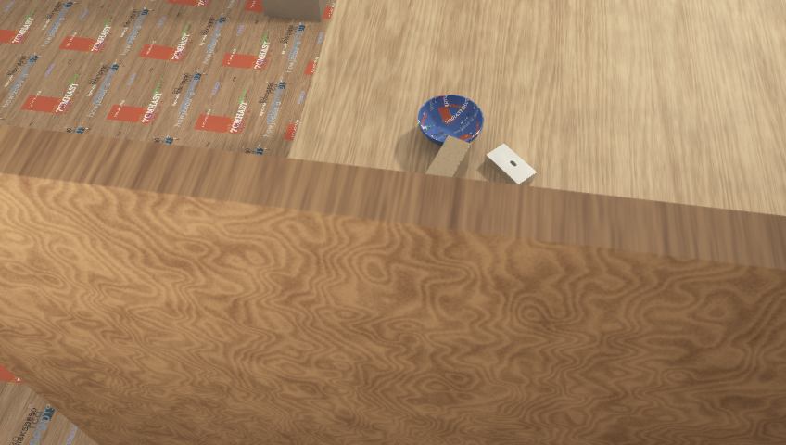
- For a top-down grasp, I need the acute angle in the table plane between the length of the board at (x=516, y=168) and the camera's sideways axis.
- 52°.
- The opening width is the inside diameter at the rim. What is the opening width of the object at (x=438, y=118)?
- 86mm.
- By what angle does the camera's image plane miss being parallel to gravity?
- 56°.
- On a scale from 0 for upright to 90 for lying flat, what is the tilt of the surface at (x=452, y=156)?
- 90°.
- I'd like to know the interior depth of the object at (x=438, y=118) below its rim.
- 29mm.
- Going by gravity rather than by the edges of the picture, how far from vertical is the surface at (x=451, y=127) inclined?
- 90°.
